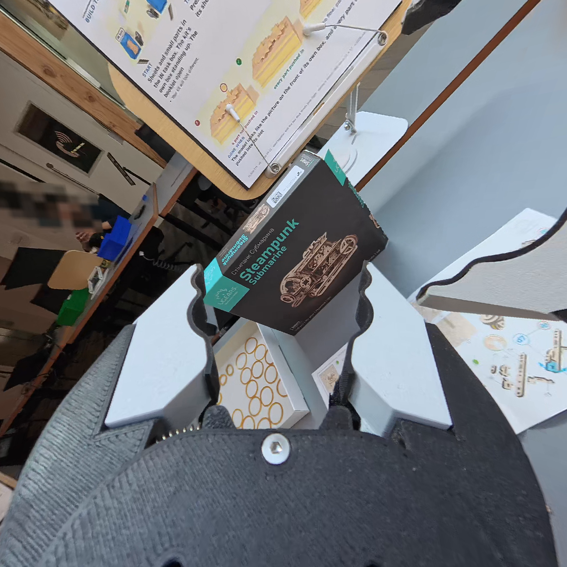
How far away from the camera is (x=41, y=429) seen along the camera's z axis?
3332 mm

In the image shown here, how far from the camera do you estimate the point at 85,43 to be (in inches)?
102.70

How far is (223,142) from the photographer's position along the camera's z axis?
1.061 feet

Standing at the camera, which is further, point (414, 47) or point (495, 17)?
point (414, 47)

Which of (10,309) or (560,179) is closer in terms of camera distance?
(560,179)

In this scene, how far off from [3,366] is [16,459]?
2.233 meters

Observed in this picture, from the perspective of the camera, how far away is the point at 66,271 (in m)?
1.660

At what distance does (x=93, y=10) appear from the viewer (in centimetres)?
25.5

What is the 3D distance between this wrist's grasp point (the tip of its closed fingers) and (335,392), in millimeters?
212

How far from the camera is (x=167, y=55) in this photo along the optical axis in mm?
278

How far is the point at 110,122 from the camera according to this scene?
1955 mm

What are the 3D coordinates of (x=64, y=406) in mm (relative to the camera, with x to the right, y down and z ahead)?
(-57, 32, 62)

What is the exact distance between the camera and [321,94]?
1.010 feet

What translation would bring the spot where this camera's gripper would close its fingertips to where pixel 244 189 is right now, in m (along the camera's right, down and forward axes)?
(-0.057, -0.126, 0.203)

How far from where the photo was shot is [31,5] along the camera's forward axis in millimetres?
2412

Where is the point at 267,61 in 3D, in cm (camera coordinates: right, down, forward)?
(-2.0, -27.2, 29.2)

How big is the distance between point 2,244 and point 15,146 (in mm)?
1566

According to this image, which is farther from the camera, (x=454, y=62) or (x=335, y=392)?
(x=454, y=62)

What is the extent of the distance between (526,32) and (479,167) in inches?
8.52

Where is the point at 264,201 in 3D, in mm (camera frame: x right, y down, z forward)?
(-20, -86, 249)

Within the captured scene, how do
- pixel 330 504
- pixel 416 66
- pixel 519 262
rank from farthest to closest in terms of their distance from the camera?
pixel 416 66 > pixel 519 262 > pixel 330 504

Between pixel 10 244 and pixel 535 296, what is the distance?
572.5 cm

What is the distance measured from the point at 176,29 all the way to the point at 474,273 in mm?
387

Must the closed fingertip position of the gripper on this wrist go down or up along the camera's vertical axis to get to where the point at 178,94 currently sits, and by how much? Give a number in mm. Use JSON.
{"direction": "up", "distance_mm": 221}

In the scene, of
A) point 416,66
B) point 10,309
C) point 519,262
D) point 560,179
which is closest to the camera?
point 519,262

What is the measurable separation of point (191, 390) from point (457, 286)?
0.104 m

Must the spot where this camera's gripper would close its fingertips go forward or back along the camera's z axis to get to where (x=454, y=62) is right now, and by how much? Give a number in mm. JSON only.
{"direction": "forward", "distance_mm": 227}
